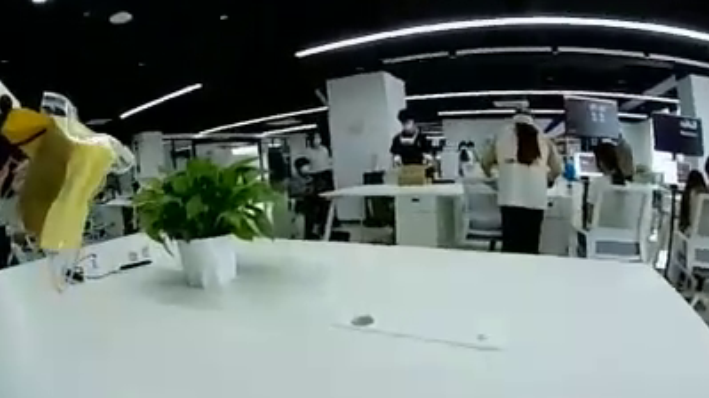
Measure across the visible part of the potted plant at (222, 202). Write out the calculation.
True size ≈ 26.7 cm
Edge pixels: (177, 242), (259, 171)
Apparent size = sqrt((259 - 177)^2 + (242 - 171)^2) = 108 px
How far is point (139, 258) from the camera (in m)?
1.276
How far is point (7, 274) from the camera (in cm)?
122.9
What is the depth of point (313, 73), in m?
5.531
